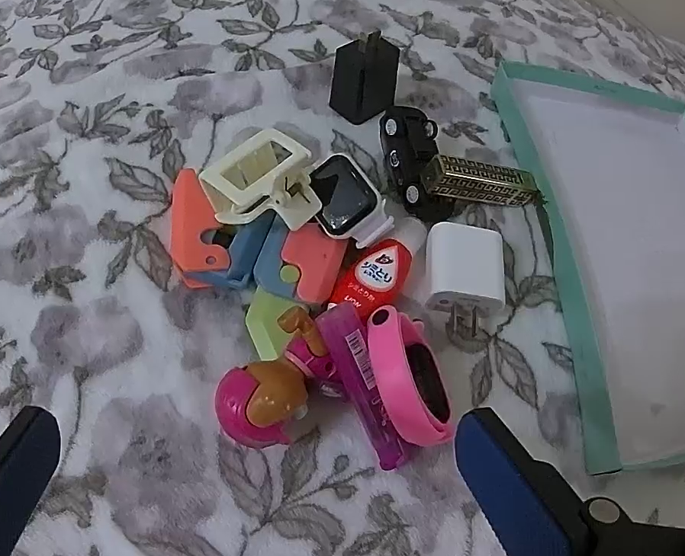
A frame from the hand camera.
[request] Depth estimate for the point at 355,333, please. In cm, please. Round it. Return JSON.
[reply] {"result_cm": 20}
[request] If I'm looking through this camera, how far away is the point at 530,51? In cm, please. Round it. Return JSON.
[reply] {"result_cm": 38}
[request] Is the point at 83,173 less than 70 centimetres out from the lens? Return JSON.
[reply] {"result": true}
